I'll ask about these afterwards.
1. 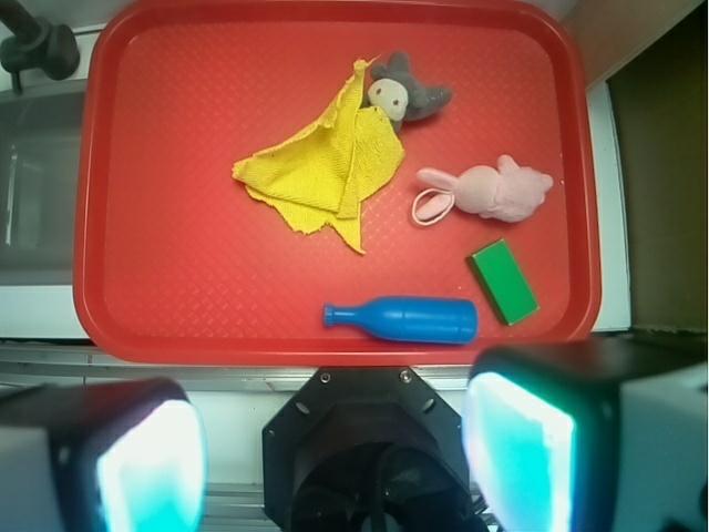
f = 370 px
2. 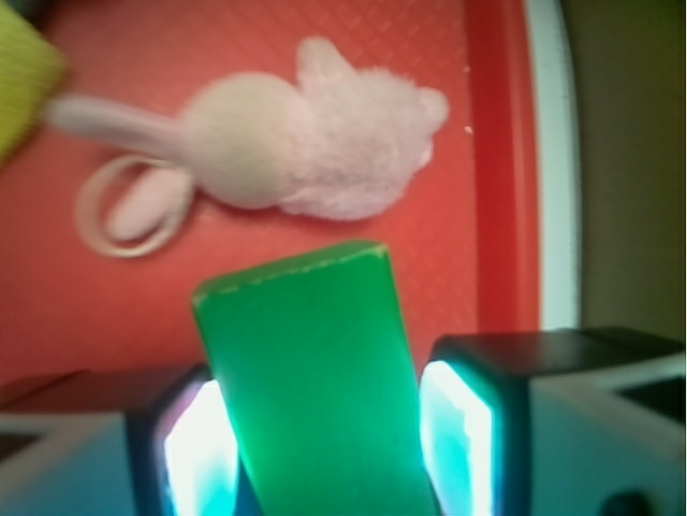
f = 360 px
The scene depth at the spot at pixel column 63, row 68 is ten centimetres.
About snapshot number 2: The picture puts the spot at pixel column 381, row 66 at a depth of twelve centimetres.
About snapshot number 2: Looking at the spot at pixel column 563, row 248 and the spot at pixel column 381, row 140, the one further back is the spot at pixel column 563, row 248.
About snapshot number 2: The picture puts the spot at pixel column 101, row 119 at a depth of eight centimetres.
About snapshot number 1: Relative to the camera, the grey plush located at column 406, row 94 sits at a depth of twenty-six centimetres.
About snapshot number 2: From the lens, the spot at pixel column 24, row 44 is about eight centimetres away.
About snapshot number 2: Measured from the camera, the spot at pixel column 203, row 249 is eleven centimetres away.
